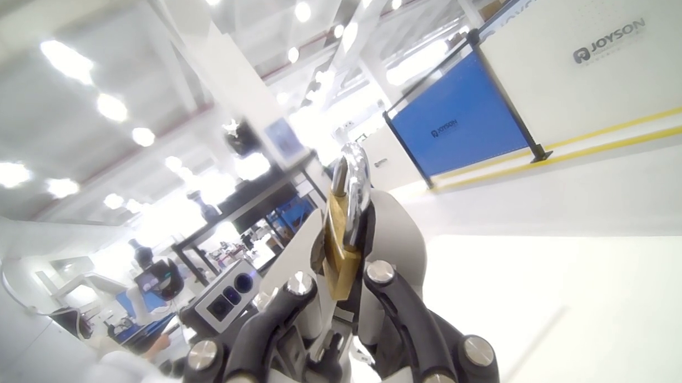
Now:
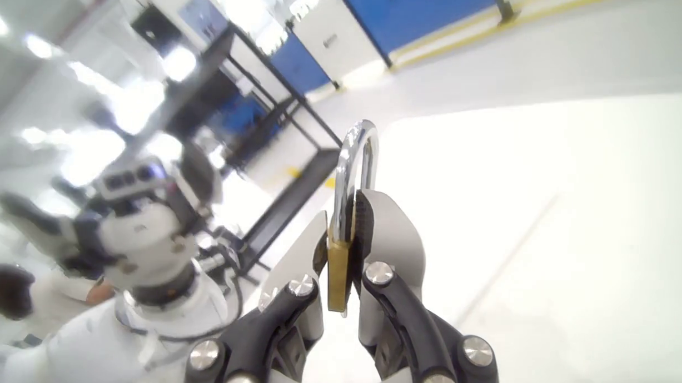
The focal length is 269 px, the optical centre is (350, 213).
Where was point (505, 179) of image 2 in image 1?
[530, 294]
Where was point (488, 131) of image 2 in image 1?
[517, 255]
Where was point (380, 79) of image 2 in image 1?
[422, 196]
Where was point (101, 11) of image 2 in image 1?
[200, 118]
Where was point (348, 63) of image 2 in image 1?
[394, 181]
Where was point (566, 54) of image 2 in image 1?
[594, 190]
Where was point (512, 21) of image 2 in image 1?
[543, 160]
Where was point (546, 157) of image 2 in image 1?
[562, 280]
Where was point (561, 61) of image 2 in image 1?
[590, 196]
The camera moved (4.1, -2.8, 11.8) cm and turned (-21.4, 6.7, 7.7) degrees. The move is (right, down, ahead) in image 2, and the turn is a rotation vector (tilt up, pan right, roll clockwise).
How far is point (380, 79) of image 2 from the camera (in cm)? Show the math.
In image 1: (422, 196)
Lens distortion: small
With the camera's turn undone = (422, 196) rotated by (21.4, -6.7, -7.7) degrees = (384, 81)
Disparity in x = 384 - 380 = 4 px, too small to triangulate
Estimated depth ≈ 301.0 cm
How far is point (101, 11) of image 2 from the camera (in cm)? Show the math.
In image 1: (200, 118)
Lens distortion: too large to triangulate
Estimated depth ≈ 344.8 cm
